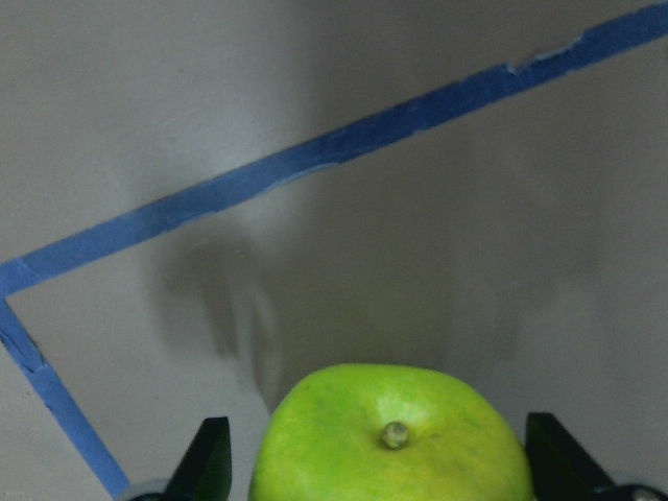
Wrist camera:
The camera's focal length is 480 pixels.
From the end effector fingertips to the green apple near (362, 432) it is 0.035 m.
